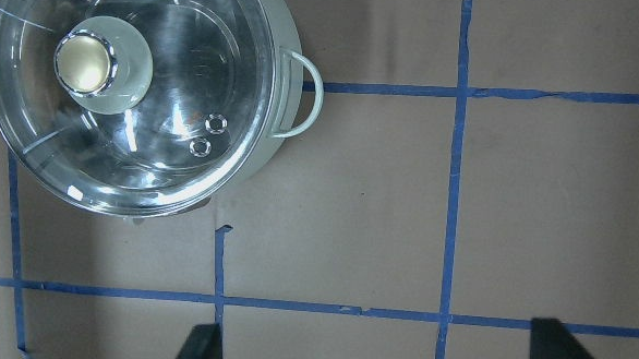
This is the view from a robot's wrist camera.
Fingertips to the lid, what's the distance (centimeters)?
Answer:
28.2 centimetres
